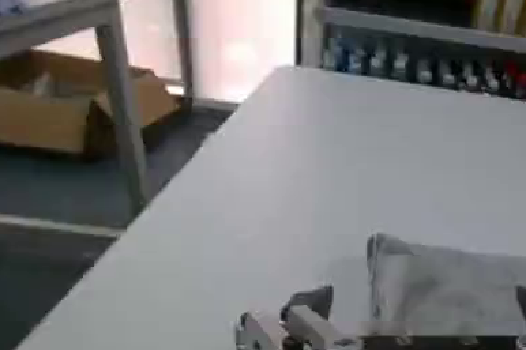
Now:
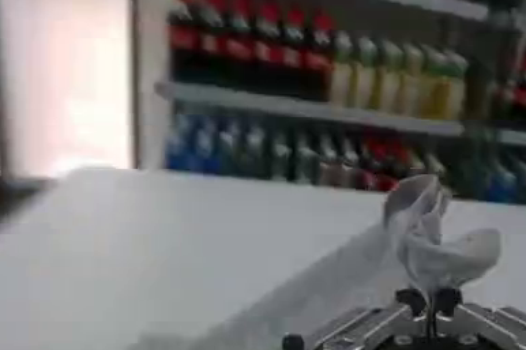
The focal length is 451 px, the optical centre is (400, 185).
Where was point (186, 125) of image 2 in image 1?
[337, 50]
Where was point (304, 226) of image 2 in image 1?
[471, 128]
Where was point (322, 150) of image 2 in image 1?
[464, 76]
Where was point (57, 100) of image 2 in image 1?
[229, 29]
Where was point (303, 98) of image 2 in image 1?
[449, 23]
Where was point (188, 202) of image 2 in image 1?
[367, 100]
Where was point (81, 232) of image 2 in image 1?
[288, 116]
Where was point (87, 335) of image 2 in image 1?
[311, 189]
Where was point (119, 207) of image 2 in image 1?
[313, 100]
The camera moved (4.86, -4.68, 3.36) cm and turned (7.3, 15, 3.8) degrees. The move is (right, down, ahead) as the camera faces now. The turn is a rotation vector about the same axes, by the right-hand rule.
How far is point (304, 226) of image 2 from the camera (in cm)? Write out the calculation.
Same point in image 1: (471, 128)
Lens distortion: small
With the camera's turn undone = (471, 128) rotated by (-7.3, -15, -3.8) degrees = (350, 186)
Disparity in x = 350 − 304 = 46 px
Pixels from centre = 350 − 400 = -50 px
Depth = (focal length × move right − pixels from centre × move ahead) ÷ disparity = (451 × 4.86 − (-50) × 3.36) ÷ 46 = (2191.86 − (-168)) ÷ 46 = 2359.86 ÷ 46 = 51.3 cm
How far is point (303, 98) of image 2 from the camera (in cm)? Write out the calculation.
Same point in image 1: (449, 23)
Lens distortion: small
With the camera's turn undone = (449, 23) rotated by (-7.3, -15, -3.8) degrees = (322, 86)
Disparity in x = 322 − 303 = 19 px
Pixels from centre = 322 − 400 = -78 px
Depth = (focal length × move right − pixels from centre × move ahead) ÷ disparity = (451 × 4.86 − (-78) × 3.36) ÷ 19 = (2191.86 − (-262.08)) ÷ 19 = 2453.94 ÷ 19 = 129.2 cm
